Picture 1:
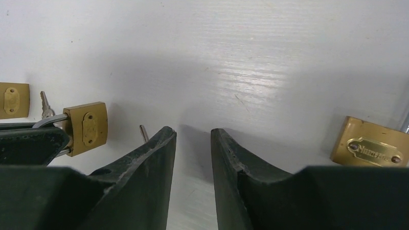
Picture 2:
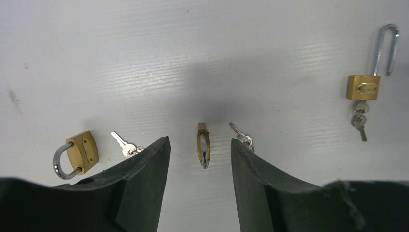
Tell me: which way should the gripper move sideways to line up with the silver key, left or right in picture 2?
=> right
